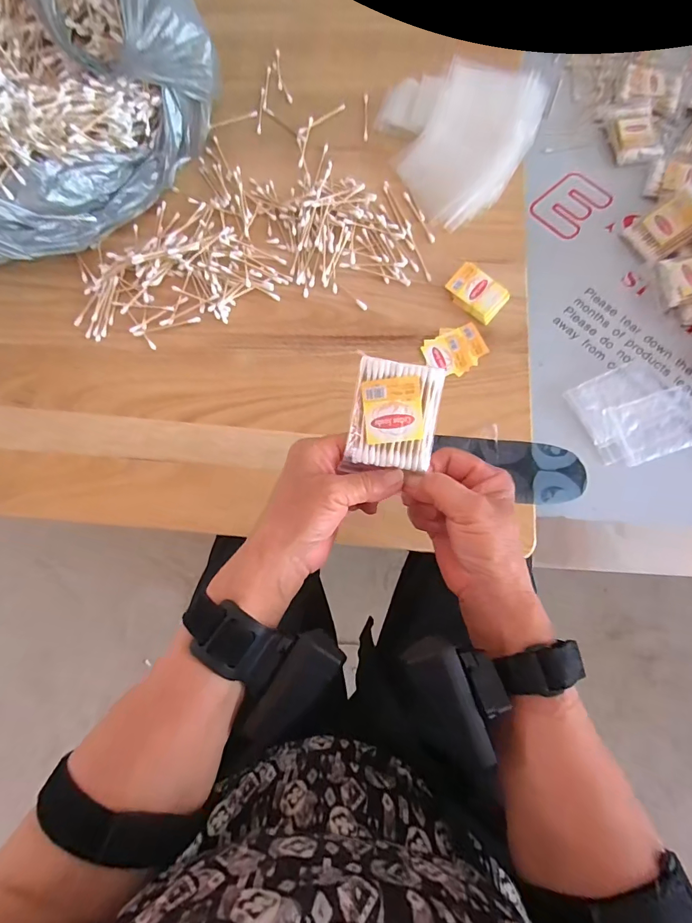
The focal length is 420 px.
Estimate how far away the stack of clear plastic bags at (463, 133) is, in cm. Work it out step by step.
Edge pixels: (376, 120), (542, 118)
True size ≈ 19.4 cm
Size in the image = √((542 − 376)² + (120 − 118)²) = 166 px
Depth = focal length × true size / size in the image = 420 × 19.4 / 166 = 49.1 cm
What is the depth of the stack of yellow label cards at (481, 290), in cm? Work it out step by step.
Edge pixels: (453, 274), (499, 312)
True size ≈ 6.4 cm
Size in the image = √((499 − 453)² + (312 − 274)²) = 60 px
Depth = focal length × true size / size in the image = 420 × 6.4 / 60 = 44.8 cm
